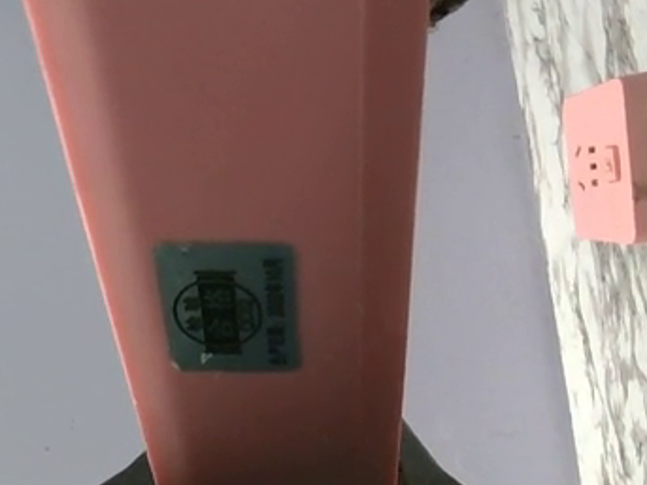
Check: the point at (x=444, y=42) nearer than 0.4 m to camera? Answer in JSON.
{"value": false}
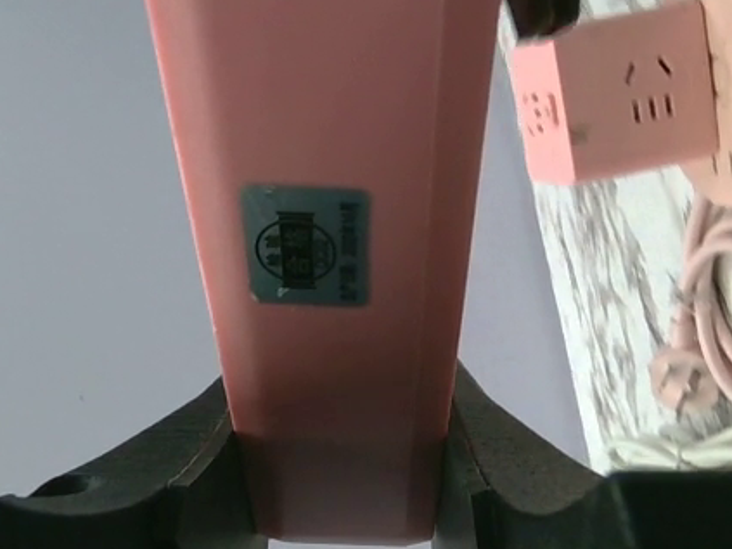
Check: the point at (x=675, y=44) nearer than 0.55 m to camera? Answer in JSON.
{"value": true}
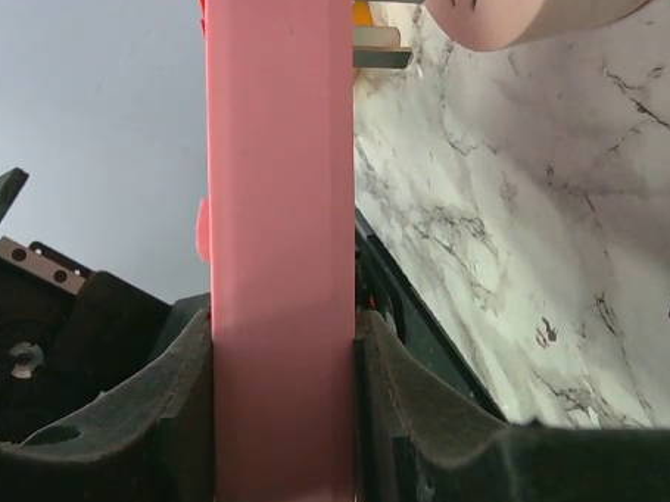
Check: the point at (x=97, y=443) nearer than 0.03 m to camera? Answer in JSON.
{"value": false}
